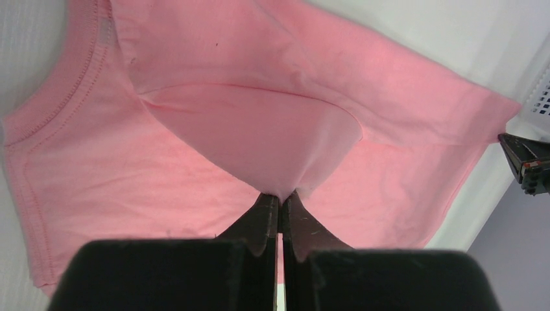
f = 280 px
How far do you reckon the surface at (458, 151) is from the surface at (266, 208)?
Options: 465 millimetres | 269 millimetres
465 millimetres
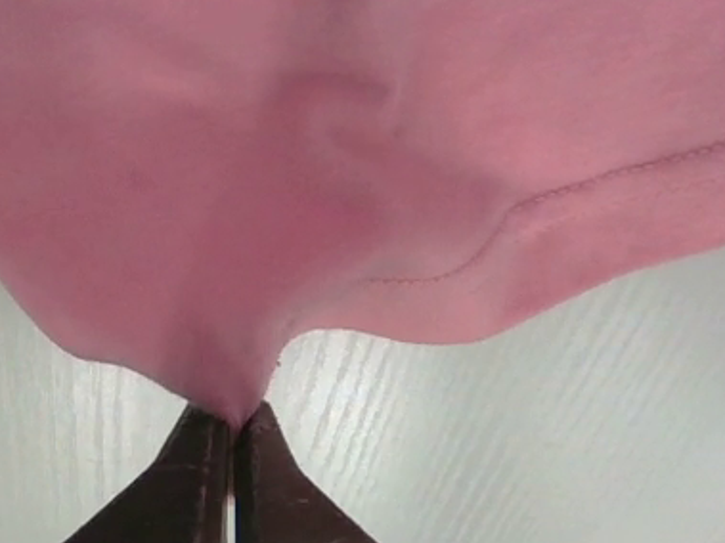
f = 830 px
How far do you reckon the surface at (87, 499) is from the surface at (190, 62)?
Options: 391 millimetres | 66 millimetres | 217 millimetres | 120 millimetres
120 millimetres
